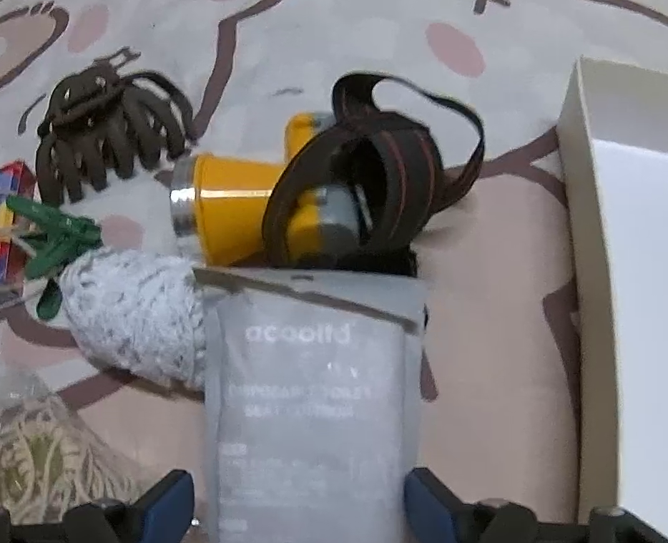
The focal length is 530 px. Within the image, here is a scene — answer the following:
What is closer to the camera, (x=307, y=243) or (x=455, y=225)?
(x=307, y=243)

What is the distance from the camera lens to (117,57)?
0.31 meters

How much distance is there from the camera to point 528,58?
281 millimetres

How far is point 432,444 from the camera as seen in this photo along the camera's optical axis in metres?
0.18

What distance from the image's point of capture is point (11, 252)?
22.3 cm

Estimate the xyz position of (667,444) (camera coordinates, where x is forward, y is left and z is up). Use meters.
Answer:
(0.170, -0.131, -0.062)

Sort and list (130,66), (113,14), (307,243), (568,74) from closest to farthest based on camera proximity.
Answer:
(307,243)
(568,74)
(130,66)
(113,14)

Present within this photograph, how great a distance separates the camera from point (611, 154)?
24.1 cm

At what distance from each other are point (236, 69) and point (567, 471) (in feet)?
0.86

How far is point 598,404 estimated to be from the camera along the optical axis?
0.16 m

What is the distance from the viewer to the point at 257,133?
26.3 centimetres

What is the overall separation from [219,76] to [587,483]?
0.890 feet

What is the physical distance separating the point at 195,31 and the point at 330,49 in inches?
3.61

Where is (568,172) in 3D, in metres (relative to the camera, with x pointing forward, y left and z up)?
(0.226, -0.107, 0.048)

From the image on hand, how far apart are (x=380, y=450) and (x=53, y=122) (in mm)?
214

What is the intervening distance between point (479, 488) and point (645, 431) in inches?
2.83

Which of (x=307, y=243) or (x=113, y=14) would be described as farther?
(x=113, y=14)

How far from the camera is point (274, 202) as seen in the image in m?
0.18

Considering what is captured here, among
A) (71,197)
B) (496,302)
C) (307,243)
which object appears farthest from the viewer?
(71,197)

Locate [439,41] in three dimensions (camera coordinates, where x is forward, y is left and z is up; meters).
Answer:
(0.289, -0.062, 0.136)

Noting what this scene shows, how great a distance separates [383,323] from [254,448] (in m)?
0.05

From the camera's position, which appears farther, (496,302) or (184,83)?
(184,83)

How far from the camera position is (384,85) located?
0.27 metres
